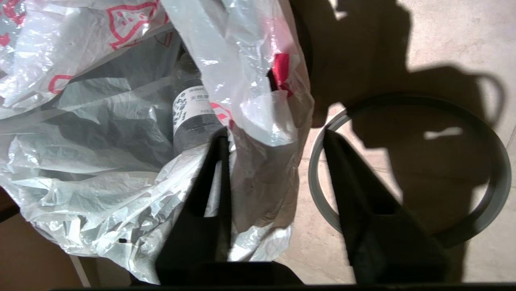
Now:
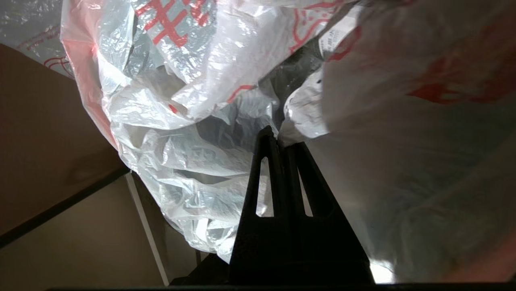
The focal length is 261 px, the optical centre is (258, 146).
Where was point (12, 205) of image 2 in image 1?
out of view
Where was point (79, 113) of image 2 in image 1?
out of view
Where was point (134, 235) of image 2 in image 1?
[55, 268]
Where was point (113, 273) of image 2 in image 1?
out of view
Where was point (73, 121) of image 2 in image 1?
out of view
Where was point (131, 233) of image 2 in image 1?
[51, 266]
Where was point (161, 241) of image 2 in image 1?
[91, 271]
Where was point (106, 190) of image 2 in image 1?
[16, 219]
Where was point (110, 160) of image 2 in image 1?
hidden
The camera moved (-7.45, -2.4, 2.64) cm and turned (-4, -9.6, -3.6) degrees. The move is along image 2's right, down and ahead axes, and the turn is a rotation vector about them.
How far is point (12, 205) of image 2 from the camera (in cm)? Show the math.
Same point in image 1: out of view, so can't triangulate
Estimated depth: about 52.4 cm
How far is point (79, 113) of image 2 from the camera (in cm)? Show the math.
Same point in image 1: out of view, so can't triangulate
Estimated depth: about 60.9 cm
